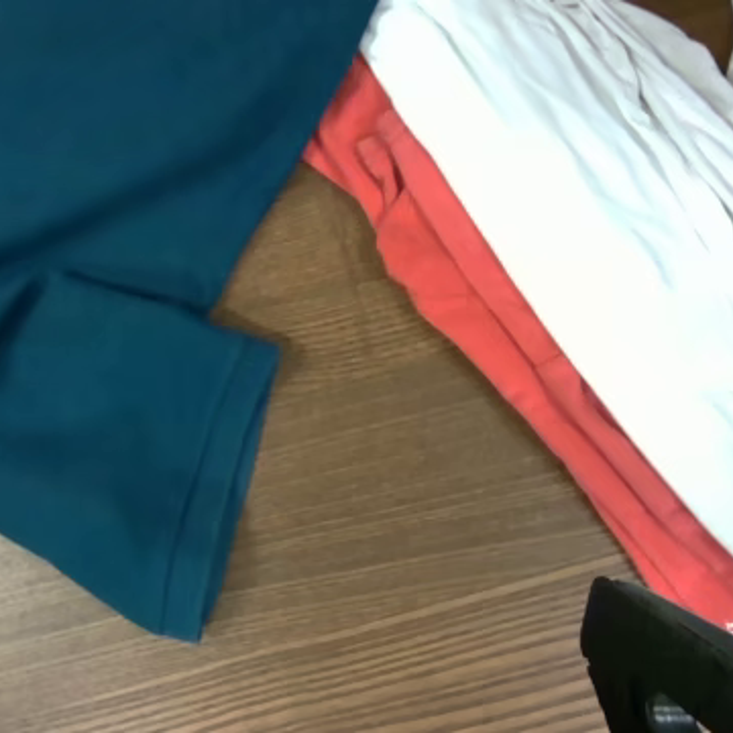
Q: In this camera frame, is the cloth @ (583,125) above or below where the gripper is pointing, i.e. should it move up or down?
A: Up
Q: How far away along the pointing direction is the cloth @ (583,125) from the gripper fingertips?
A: About 262 millimetres
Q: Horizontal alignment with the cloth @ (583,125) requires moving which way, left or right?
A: Right
